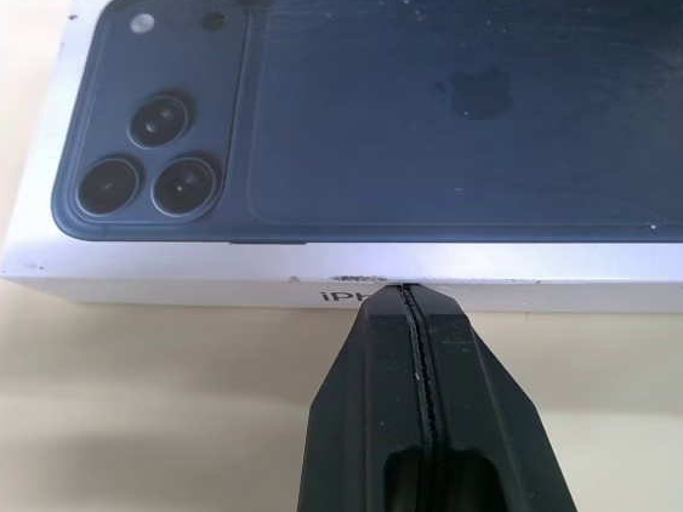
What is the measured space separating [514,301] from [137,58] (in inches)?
4.49

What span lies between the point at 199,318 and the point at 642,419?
0.112m

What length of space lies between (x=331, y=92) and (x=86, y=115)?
63 mm

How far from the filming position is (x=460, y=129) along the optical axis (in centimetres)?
10.9

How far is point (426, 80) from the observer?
4.48 inches

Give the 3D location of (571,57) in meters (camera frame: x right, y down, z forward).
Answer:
(0.055, -0.047, 0.111)

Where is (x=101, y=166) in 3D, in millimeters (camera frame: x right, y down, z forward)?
(-59, -22, 118)

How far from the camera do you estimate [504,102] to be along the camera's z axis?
109 millimetres

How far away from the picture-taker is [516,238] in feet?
0.328

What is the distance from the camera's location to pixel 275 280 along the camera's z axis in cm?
10.4

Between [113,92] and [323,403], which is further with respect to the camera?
[113,92]

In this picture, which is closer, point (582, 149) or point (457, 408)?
point (457, 408)

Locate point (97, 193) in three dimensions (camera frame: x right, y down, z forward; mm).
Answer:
(-59, -15, 117)

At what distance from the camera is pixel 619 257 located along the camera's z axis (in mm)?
96

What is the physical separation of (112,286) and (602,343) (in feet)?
0.394

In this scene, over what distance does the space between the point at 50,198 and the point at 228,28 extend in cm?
6.2

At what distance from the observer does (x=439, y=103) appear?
0.365ft

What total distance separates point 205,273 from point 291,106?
0.045 m

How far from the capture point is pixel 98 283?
4.51 inches

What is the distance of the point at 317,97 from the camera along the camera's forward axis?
0.116 metres

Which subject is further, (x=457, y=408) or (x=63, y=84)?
(x=63, y=84)
